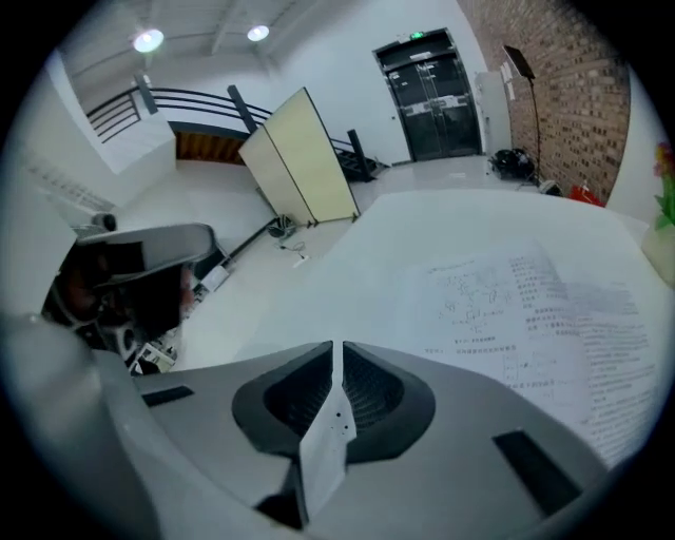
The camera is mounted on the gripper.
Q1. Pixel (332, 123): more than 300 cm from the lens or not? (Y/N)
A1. Y

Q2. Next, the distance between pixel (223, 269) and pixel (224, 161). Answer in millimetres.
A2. Around 2718 mm.

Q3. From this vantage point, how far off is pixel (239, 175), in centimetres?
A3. The camera is 341.1 cm from pixel (239, 175).

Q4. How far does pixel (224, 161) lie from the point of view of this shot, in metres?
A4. Looks like 2.985 m.

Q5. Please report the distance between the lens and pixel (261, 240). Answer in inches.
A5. Roughly 138.8 in.

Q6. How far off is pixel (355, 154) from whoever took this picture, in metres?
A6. 3.319 m.

